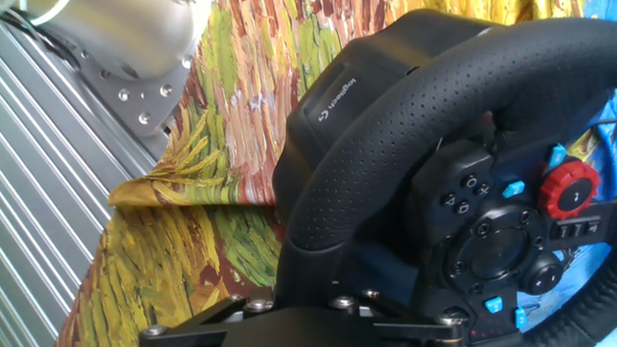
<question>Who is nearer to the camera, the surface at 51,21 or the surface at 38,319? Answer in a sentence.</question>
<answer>That would be the surface at 51,21.</answer>
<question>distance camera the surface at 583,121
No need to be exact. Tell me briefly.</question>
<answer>About 0.21 m from the camera.</answer>
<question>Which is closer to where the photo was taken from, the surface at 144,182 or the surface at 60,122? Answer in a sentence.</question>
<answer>The surface at 144,182 is nearer.</answer>
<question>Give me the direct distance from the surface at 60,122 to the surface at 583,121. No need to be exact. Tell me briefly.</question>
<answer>Somewhere around 0.64 m.</answer>
